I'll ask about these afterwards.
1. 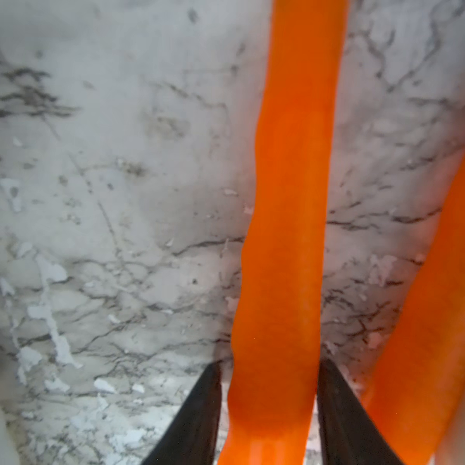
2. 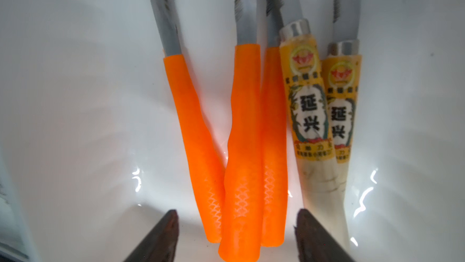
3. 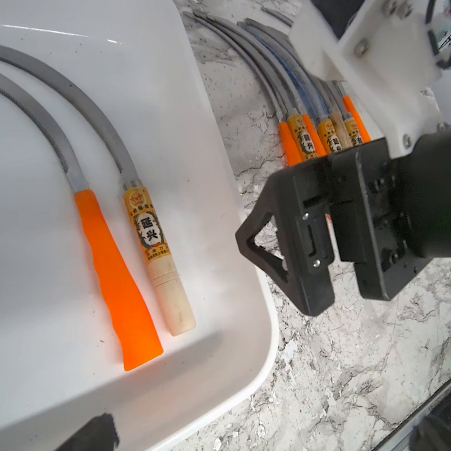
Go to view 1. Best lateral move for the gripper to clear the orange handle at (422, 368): left.
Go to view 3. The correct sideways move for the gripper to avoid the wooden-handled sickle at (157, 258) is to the right.
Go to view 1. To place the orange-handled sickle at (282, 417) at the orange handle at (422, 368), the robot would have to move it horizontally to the right in the image.
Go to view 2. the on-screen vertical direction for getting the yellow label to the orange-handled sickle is down
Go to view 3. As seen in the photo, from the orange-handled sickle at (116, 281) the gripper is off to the right.
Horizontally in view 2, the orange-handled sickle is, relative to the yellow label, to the left.
